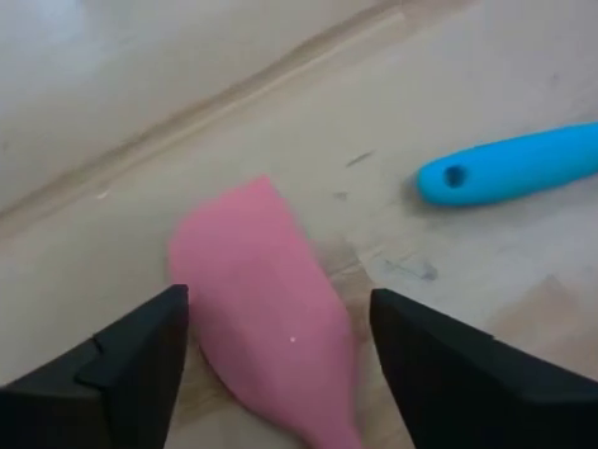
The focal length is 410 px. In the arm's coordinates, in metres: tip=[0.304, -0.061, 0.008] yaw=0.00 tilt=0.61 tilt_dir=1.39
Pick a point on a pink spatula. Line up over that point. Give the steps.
Pink spatula: pixel (270, 322)
Going straight down, the gripper lands at: (273, 306)
Offset right in the picture ≈ -0.001 m
Offset up in the picture ≈ -0.005 m
Picture right, in the arm's axes = (cos(yaw), sin(yaw)) = (cos(0.00), sin(0.00)) = (1.000, 0.000)
Picture up, in the arm's axes = (-sin(yaw), cos(yaw)) = (0.000, 1.000)
Move = offset right × picture right + offset up × picture up = -0.001 × (1.000, 0.000) + (-0.005) × (0.000, 1.000) = (-0.001, -0.005) m
Goal = tip + move = (0.304, -0.061) + (-0.001, -0.005) = (0.303, -0.066) m
Length of the move = √((-0.001)² + (-0.005)²) = 0.005 m
Lined up before moving (within 0.02 m)? 0.005 < 0.02, so yes
